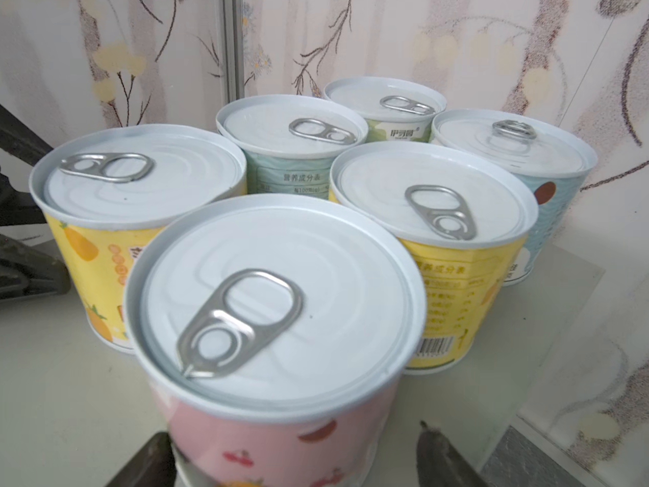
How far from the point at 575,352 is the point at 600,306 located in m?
0.072

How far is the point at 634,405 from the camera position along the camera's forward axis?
0.448 meters

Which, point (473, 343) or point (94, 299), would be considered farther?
point (473, 343)

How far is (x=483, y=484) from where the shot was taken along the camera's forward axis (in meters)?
0.076

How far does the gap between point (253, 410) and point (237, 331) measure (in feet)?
0.062

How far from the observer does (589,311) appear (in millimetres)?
454

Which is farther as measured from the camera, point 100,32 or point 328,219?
point 100,32

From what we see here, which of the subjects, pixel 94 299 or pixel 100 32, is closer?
pixel 94 299

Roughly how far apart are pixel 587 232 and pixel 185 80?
0.711 metres

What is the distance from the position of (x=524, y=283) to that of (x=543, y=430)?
0.468 m

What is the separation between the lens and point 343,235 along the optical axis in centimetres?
10.6

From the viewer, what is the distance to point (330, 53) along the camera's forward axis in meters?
0.589

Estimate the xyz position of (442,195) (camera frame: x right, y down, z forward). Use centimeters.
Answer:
(4.3, -1.7, 13.5)

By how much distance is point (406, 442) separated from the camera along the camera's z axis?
0.123 m

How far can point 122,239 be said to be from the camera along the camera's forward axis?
103 mm

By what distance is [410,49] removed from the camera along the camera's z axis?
1.639 feet

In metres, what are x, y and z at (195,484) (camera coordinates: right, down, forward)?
(-0.036, 0.062, 0.090)

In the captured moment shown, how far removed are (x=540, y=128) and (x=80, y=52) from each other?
67.4 cm

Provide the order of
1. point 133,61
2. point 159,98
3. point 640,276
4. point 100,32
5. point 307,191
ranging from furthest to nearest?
point 159,98 → point 133,61 → point 100,32 → point 640,276 → point 307,191

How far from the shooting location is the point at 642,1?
0.343m

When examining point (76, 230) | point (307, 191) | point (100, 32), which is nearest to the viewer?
point (76, 230)

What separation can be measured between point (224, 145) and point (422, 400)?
0.125 meters

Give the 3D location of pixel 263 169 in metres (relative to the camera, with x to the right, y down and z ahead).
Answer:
(-0.027, -0.031, 0.153)
